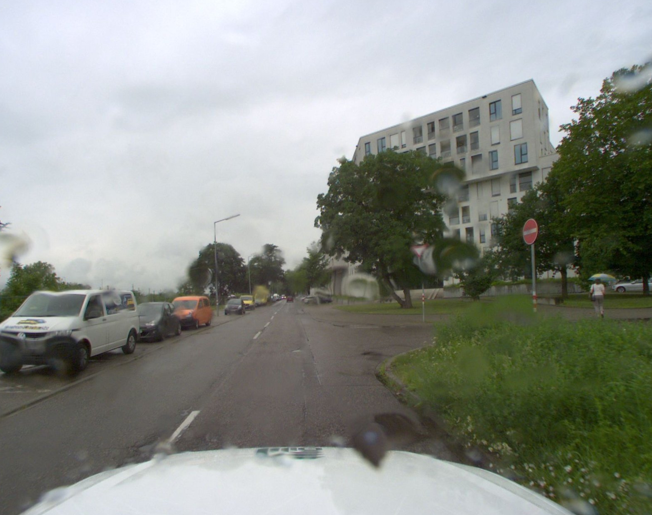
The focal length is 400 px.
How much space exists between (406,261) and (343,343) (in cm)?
1766

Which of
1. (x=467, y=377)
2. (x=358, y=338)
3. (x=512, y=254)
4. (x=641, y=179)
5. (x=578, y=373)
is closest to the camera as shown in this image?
(x=578, y=373)

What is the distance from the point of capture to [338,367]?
8616mm

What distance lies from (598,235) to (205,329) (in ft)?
94.4

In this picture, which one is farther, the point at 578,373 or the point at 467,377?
the point at 467,377

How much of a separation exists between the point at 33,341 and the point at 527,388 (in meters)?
9.31

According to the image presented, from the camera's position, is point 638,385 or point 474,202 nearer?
point 638,385

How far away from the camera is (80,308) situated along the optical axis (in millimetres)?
9141

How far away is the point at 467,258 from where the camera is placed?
28.7 meters

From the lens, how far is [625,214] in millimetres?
33095

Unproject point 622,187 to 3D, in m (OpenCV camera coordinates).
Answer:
(20.55, -4.68, 31.50)

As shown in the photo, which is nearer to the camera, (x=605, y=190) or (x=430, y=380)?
(x=430, y=380)

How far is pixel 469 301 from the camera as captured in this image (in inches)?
1361

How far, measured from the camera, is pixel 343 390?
644cm

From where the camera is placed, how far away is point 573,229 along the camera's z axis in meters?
33.2

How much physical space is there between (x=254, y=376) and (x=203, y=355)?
3.91 m

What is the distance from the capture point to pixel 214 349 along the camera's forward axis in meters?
12.1

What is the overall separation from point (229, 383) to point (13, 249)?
37.8 m

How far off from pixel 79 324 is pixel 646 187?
32.5m

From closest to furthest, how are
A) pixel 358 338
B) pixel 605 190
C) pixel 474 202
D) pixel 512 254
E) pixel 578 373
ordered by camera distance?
1. pixel 578 373
2. pixel 358 338
3. pixel 605 190
4. pixel 512 254
5. pixel 474 202

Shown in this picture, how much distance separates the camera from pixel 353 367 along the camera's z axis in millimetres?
8543

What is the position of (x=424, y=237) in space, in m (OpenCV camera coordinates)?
(6.99, -1.35, 30.82)

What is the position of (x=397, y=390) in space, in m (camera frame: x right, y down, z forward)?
(1.12, 2.13, 6.53)
